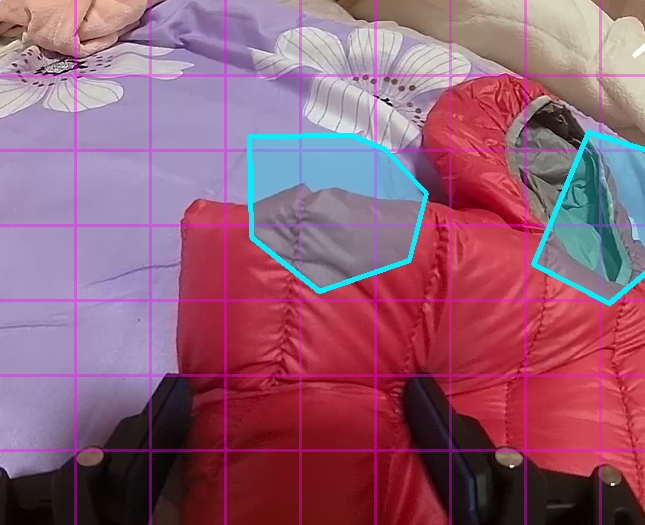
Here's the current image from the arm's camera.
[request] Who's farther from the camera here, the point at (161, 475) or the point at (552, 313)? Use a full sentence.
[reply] Ranking the point at (161, 475) and the point at (552, 313) by depth, the farther comes out as the point at (552, 313).
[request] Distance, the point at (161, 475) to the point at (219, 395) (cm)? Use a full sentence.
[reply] The Euclidean distance from the point at (161, 475) to the point at (219, 395) measures 3.0 cm.
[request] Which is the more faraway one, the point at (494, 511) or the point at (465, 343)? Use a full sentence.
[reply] Given the point at (494, 511) and the point at (465, 343), the farther one from the lens is the point at (465, 343).
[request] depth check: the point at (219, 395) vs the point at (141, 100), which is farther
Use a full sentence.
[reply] Depth comparison of the point at (219, 395) and the point at (141, 100): the farther is the point at (141, 100).
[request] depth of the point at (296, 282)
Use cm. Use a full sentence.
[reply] The depth of the point at (296, 282) is 10.0 cm.
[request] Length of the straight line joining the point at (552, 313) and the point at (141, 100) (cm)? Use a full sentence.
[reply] Taking depth into account, the point at (552, 313) and the point at (141, 100) are 26.1 cm apart.
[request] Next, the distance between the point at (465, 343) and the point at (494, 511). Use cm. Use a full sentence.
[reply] Taking depth into account, the point at (465, 343) and the point at (494, 511) are 6.0 cm apart.
